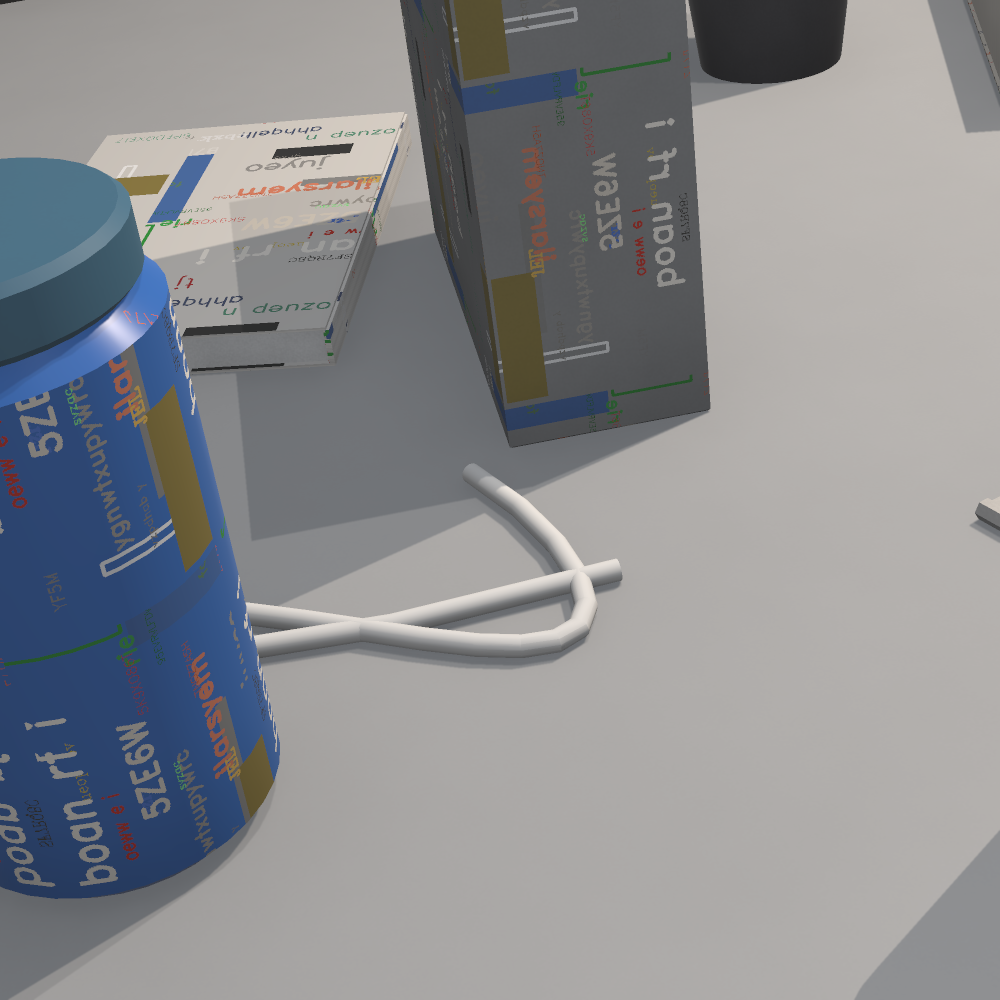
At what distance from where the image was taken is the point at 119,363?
319 mm

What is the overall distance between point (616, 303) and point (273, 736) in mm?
167

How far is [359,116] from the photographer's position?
71.2 centimetres

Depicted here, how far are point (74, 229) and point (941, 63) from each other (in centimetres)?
49.8

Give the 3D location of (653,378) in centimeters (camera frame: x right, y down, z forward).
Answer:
(4.4, -3.5, 50.5)

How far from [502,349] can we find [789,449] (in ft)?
0.28

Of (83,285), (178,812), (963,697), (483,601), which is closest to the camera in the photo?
(83,285)

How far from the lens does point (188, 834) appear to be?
36.9 cm

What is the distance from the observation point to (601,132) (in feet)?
1.52

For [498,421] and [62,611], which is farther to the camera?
[498,421]

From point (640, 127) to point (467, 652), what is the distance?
0.482ft

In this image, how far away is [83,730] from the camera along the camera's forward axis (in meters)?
0.35

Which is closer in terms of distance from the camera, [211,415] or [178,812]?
[178,812]

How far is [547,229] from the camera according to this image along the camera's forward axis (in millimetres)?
475

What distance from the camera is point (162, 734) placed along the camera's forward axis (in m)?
0.35

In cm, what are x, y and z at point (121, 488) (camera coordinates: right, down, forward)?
(-7.0, -0.2, 32.7)

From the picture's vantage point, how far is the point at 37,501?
1.044 feet

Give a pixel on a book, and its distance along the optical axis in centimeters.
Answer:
[262, 230], 62.8 centimeters
